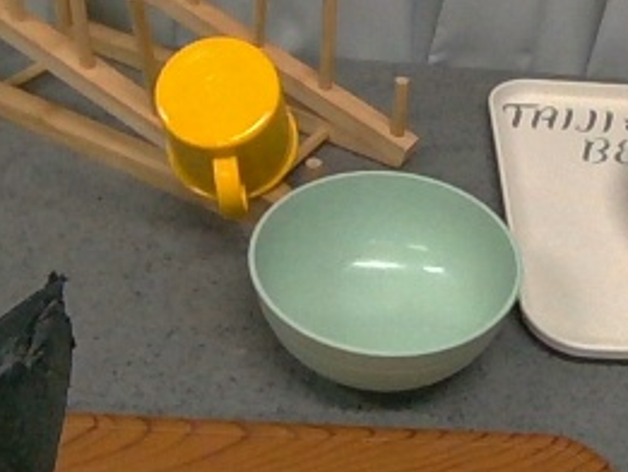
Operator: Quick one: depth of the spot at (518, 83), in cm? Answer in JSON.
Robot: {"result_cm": 72.2}
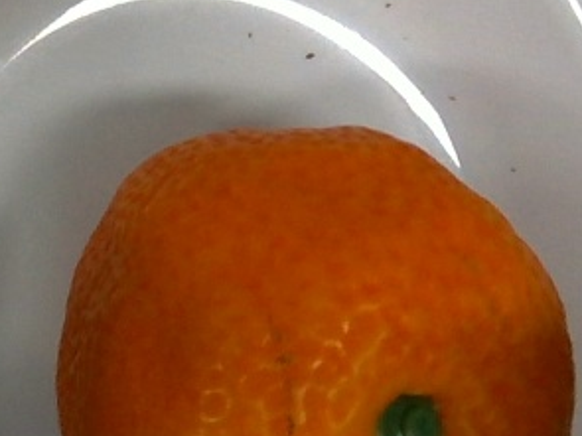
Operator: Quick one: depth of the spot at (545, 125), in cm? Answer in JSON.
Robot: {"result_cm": 15.6}
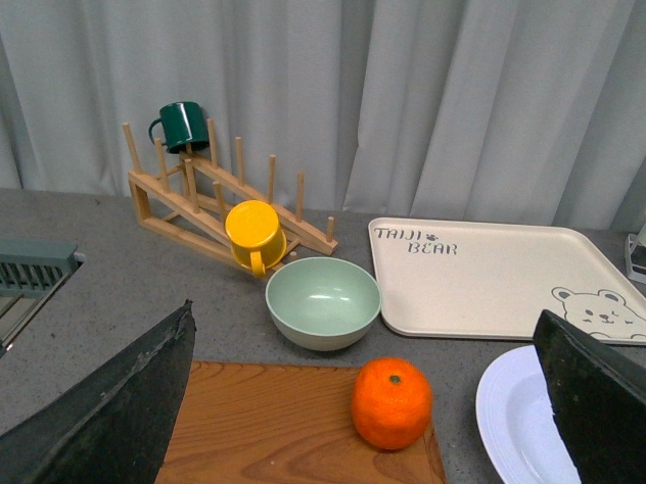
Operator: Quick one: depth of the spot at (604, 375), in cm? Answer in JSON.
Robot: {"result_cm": 7.6}
